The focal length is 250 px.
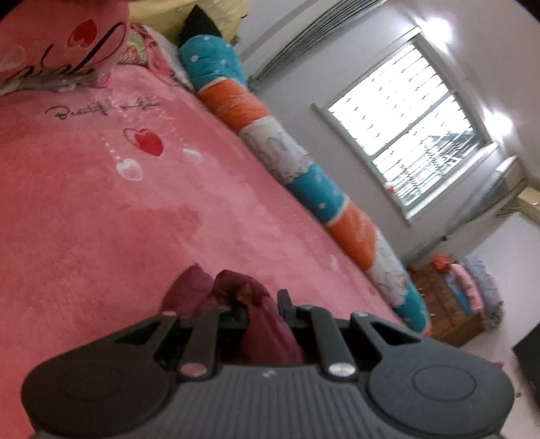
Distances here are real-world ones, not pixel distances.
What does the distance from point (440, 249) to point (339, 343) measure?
2.56 m

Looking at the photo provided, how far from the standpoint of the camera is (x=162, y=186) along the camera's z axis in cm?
35.0

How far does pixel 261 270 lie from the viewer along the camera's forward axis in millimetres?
407

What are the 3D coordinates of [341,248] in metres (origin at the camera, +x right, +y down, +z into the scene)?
(0.270, 0.035, 0.894)

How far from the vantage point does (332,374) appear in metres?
0.06

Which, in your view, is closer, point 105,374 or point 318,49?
point 105,374

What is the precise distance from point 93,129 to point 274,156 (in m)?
0.61

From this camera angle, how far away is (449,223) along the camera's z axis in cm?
197.6

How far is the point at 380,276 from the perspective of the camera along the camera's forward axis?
36.20 inches

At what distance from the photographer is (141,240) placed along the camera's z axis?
26.6 cm

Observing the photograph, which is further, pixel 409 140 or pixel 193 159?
pixel 409 140

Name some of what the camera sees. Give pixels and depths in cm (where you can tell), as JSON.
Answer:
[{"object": "dark maroon garment", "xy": [236, 293]}, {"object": "pink pillow", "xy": [60, 44]}, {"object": "window", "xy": [405, 132]}, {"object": "wooden cabinet", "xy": [445, 300], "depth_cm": 156.1}, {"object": "pink bed cover", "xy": [101, 220], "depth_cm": 23.5}, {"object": "long bolster", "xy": [303, 176], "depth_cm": 84.4}]

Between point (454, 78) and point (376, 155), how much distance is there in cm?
117.3

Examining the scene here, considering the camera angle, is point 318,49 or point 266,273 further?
point 318,49

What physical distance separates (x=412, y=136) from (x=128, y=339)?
2.50 metres

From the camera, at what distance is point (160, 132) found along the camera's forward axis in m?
0.43

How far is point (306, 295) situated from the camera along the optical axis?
46.5cm

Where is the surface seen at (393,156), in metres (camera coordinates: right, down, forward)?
(1.162, -0.752, 2.029)
